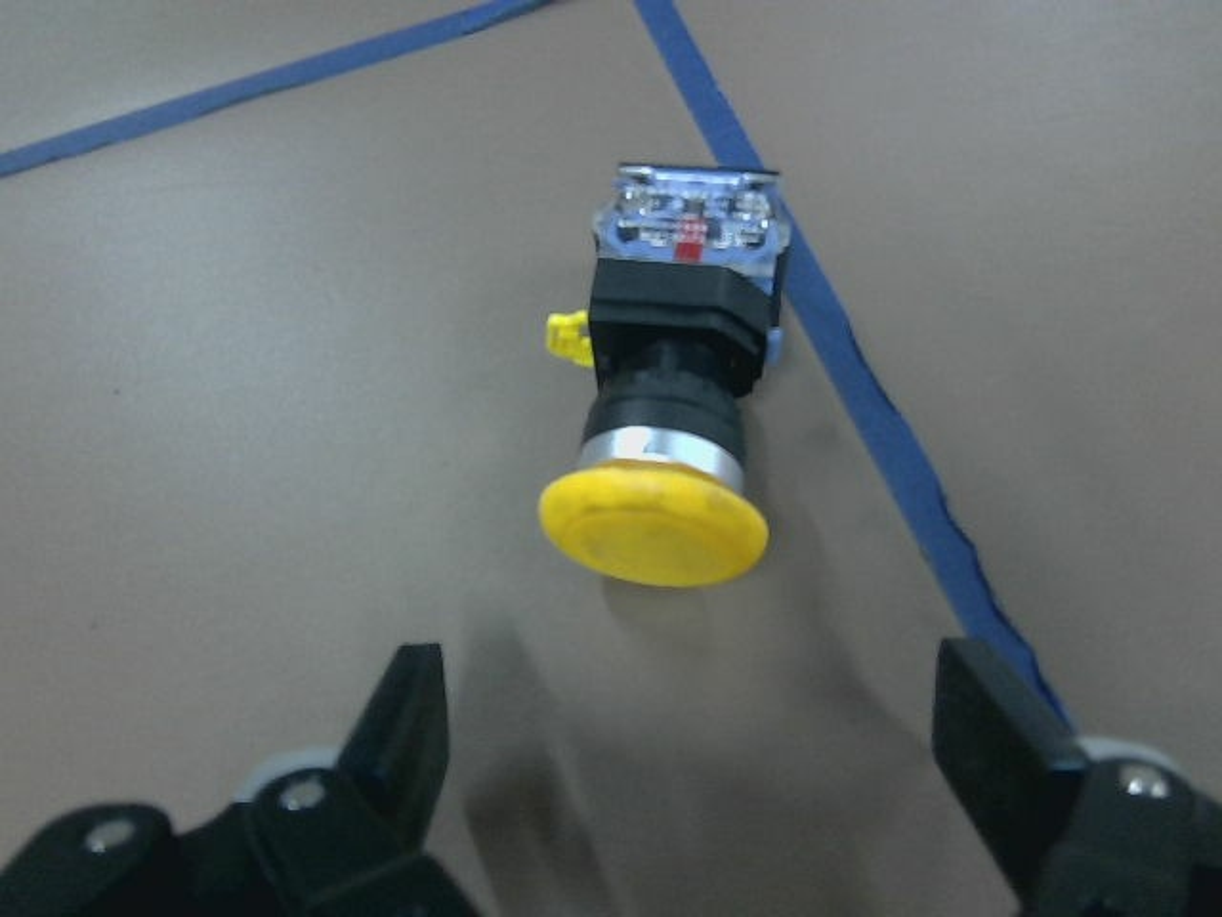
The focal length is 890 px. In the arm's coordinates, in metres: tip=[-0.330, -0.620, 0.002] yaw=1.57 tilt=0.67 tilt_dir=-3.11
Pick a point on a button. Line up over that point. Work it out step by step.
Button: at (659, 411)
Spot straight below the gripper: (690, 675)
Offset right in the image ≈ -0.004 m
Offset up in the image ≈ 0.036 m
Image right, in the arm's axes = (cos(yaw), sin(yaw)) = (cos(1.57), sin(1.57)) = (0.001, 1.000)
Image up, in the arm's axes = (-sin(yaw), cos(yaw)) = (-1.000, 0.001)
Move = offset right * image right + offset up * image up = -0.004 * (0.001, 1.000) + 0.036 * (-1.000, 0.001) = (-0.036, -0.004) m
New position = tip + move = (-0.330, -0.620) + (-0.036, -0.004) = (-0.366, -0.624) m
Distance to move = sqrt((-0.036)^2 + (-0.004)^2) = 0.036 m
Lined up before moving (within 0.02 m)? 0.036 >= 0.02, so no
